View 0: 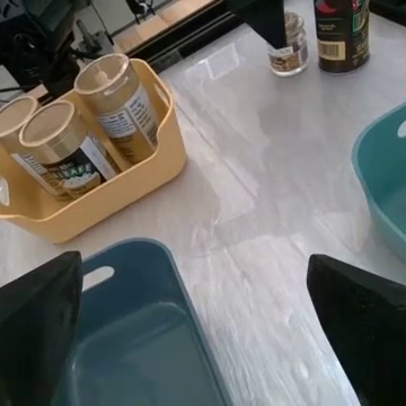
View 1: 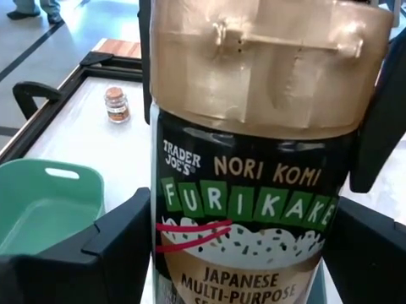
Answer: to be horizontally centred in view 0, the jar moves right.
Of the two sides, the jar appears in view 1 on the left.
